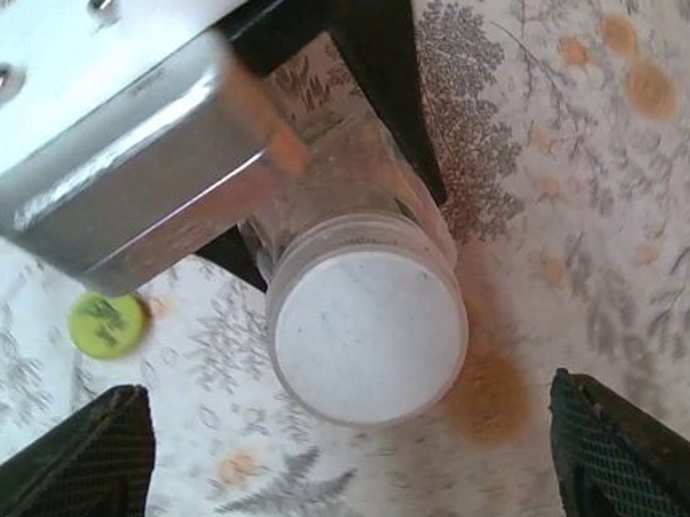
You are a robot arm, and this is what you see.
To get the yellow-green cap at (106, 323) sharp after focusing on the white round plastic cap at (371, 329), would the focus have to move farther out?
yes
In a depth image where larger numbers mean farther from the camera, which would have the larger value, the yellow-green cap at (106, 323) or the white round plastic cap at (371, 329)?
the yellow-green cap
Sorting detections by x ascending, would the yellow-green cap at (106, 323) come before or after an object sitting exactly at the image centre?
before
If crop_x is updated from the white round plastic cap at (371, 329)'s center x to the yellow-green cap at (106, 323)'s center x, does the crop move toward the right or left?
left
